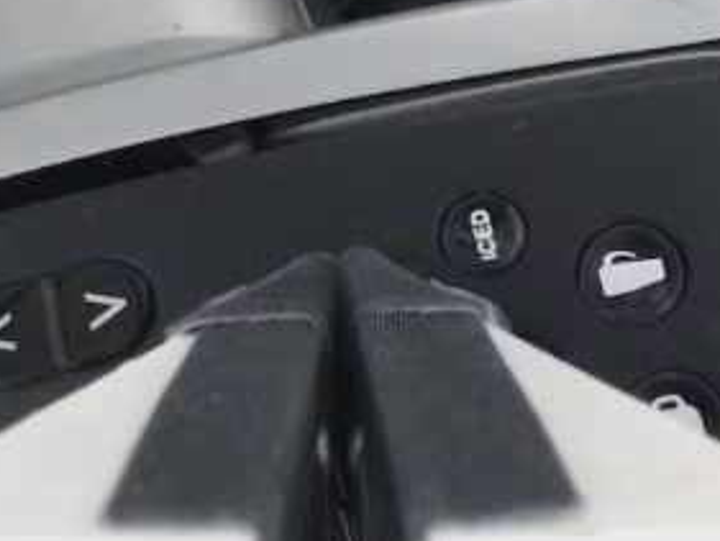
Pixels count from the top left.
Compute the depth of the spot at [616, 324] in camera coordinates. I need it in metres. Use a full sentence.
The image puts the spot at [616, 324] at a depth of 0.158 metres.
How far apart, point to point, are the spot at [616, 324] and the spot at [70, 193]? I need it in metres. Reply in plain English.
Straight-line distance, the spot at [616, 324] to the spot at [70, 193]: 0.058 metres.
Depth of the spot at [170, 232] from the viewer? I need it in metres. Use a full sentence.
The range from the camera to the spot at [170, 232] is 0.166 metres.
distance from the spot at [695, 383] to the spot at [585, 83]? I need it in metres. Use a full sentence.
The distance separating the spot at [695, 383] and the spot at [585, 83] is roughly 0.032 metres.
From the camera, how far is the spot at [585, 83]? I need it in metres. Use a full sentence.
From the lens, the spot at [585, 83] is about 0.164 metres away.
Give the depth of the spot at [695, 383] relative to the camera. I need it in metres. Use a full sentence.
In this image, the depth of the spot at [695, 383] is roughly 0.157 metres.
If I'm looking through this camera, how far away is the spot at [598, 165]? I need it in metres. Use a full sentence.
Along the camera's viewing axis, the spot at [598, 165] is 0.162 metres out.
